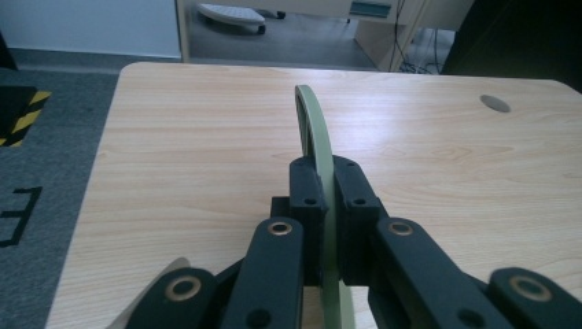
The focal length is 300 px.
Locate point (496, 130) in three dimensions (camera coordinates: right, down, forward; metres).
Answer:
(0.291, -0.048, 0.420)

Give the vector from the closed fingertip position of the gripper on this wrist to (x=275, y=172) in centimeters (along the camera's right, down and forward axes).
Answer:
(-2.5, 0.0, 17.7)

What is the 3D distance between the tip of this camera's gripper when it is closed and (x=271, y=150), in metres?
0.20

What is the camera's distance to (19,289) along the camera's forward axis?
724mm

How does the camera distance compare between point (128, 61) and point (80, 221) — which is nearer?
point (80, 221)

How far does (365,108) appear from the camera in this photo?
40.0cm

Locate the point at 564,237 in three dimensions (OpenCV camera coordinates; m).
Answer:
(0.274, 0.074, 0.297)

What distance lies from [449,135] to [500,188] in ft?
0.30

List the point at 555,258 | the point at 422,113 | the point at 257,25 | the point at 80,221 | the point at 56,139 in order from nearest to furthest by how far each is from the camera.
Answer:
the point at 80,221 → the point at 555,258 → the point at 422,113 → the point at 56,139 → the point at 257,25

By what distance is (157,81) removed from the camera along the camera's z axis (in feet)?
1.19

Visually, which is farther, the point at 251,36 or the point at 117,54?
the point at 251,36

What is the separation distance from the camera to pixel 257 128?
0.33m

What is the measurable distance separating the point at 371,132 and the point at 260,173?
158 millimetres

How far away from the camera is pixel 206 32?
1.79 m

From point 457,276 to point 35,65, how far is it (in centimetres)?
177.4

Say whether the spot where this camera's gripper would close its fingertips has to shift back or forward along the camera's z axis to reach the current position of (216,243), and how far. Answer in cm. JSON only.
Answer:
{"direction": "forward", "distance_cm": 11.5}

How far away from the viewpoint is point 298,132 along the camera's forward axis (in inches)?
13.36

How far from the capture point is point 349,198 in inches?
3.23

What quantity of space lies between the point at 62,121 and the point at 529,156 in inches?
55.36

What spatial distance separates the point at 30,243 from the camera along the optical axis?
801 mm

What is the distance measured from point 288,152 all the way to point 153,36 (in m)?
1.33

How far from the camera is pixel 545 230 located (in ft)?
0.98

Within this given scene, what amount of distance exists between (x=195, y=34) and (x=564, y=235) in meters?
1.87

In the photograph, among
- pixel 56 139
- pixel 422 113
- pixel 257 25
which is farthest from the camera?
pixel 257 25

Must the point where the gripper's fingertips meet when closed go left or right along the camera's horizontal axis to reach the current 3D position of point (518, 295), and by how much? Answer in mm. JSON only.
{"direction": "right", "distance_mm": 31}

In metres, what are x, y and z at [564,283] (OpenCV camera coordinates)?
(0.238, 0.103, 0.258)

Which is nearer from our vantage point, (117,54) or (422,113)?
(422,113)
